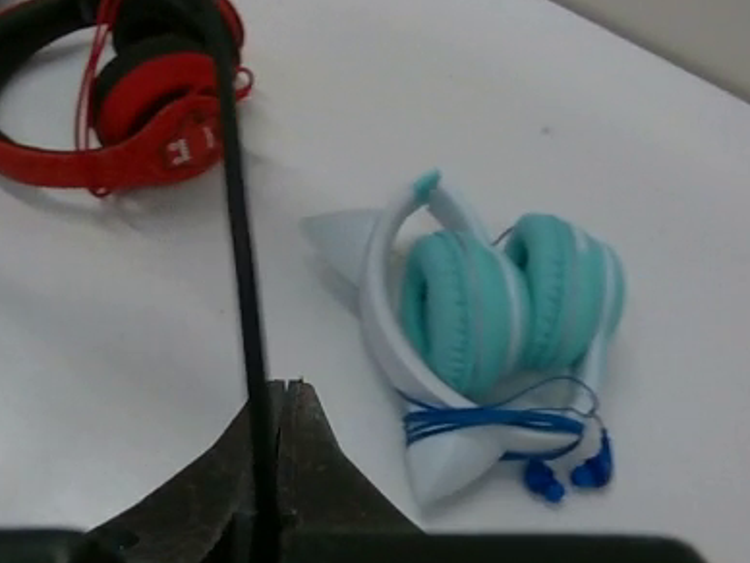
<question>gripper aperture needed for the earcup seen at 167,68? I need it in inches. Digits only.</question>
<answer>1.4</answer>
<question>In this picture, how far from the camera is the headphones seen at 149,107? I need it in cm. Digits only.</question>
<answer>42.2</answer>
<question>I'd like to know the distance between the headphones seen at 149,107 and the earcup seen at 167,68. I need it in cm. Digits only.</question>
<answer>2.3</answer>
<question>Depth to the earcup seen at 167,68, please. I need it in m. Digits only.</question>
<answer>0.419</answer>
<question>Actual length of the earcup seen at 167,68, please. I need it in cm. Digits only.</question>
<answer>7.1</answer>
